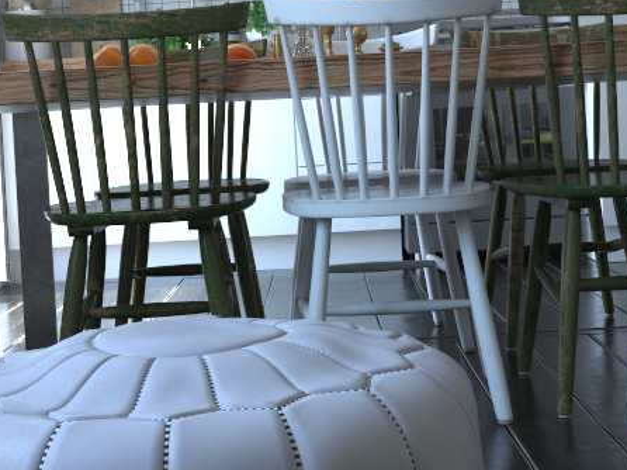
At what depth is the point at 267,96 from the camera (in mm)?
2627

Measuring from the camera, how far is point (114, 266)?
496 centimetres

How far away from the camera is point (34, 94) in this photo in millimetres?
2368

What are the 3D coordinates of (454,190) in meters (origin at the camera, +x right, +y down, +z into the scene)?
(0.28, -0.09, 2.44)

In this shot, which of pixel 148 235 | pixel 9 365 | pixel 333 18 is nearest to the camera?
pixel 9 365

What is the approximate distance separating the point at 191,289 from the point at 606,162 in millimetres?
1829

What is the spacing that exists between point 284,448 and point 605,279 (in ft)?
5.44

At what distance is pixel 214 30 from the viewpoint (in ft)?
7.52

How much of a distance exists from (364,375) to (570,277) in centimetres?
132

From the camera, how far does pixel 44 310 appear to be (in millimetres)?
3163

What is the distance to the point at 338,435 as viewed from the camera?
108cm

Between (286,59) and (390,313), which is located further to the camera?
(390,313)

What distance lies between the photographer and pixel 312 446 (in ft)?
3.49

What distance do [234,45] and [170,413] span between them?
203cm

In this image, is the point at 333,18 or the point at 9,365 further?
the point at 333,18

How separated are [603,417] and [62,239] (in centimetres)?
294

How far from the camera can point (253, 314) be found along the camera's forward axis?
3074 millimetres

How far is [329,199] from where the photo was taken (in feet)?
7.86

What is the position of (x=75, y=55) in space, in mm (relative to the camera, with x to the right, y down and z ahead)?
(-1022, -770, 5281)

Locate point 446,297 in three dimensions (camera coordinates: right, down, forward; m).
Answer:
(0.43, 0.20, 3.99)

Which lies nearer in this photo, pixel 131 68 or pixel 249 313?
pixel 131 68

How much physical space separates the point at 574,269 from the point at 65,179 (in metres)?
2.87

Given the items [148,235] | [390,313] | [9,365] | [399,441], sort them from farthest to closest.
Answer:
[148,235]
[390,313]
[9,365]
[399,441]
